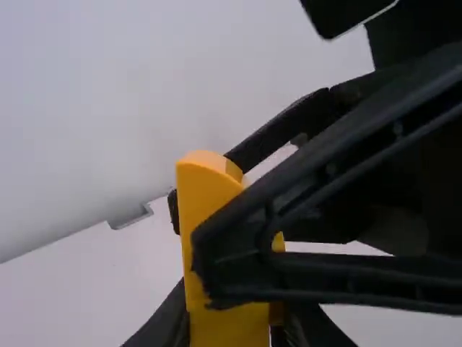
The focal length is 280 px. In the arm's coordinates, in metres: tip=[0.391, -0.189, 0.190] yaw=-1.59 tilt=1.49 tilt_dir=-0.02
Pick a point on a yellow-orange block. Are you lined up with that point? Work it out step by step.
Yellow-orange block: at (206, 196)
Where the gripper would land if lowered vertically: (238, 278)
Error right in the picture ≈ -0.008 m
Error up in the picture ≈ -0.013 m (as if seen from straight overhead; perspective puts the point's pixel above the landing spot)
Picture right, in the arm's axes = (cos(yaw), sin(yaw)) = (cos(-1.59), sin(-1.59)) = (-0.019, -1.000)
Picture up, in the arm's axes = (-sin(yaw), cos(yaw)) = (1.000, -0.019)
Move = error right × picture right + error up × picture up = -0.008 × (-0.019, -1.000) + (-0.013) × (1.000, -0.019) = (-0.013, 0.008) m
Goal = tip + move = (0.391, -0.189) + (-0.013, 0.008) = (0.378, -0.181) m
Length of the move = √((-0.013)² + 0.008²) = 0.015 m
Lined up (within 0.02 m)? 0.015 < 0.02, so yes
